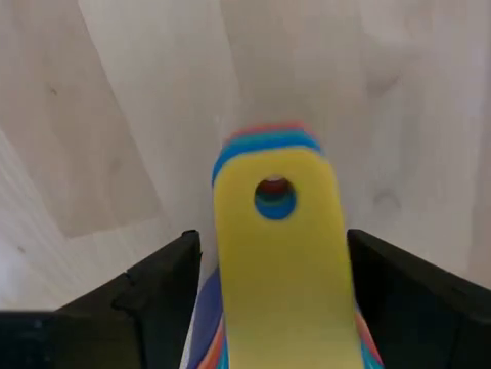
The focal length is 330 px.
How far apart are the jaw tips and the stacked flat handles located at [284, 268]? Answer in a sentence.
I'd put it at 3.1 cm.
